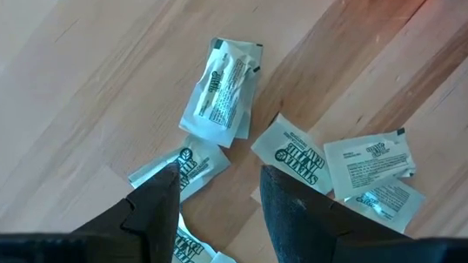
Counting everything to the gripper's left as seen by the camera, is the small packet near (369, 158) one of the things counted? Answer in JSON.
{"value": "no"}

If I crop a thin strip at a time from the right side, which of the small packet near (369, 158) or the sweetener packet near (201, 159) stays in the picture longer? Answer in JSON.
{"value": "the sweetener packet"}

